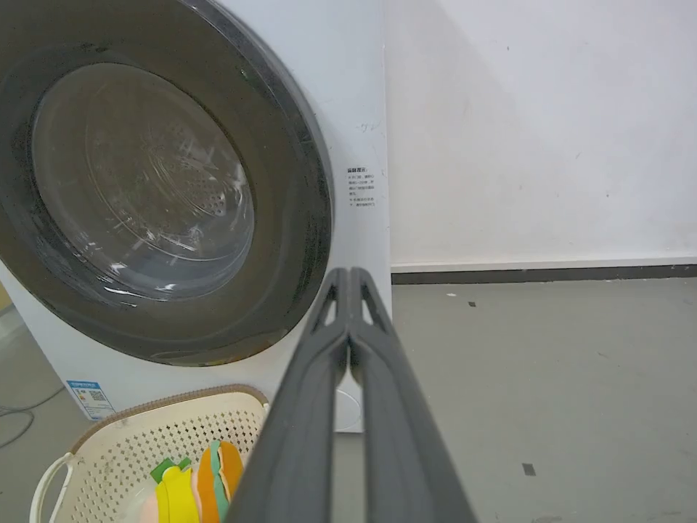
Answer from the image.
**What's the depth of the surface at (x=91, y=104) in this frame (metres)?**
0.411 metres

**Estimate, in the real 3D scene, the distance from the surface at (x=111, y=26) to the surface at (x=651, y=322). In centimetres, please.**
112.5 centimetres

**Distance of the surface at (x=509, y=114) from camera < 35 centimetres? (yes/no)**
no

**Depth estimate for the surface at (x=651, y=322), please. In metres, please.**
0.830 metres

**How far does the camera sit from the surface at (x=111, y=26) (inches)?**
12.7 inches

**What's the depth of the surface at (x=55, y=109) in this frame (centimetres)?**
40.7 centimetres

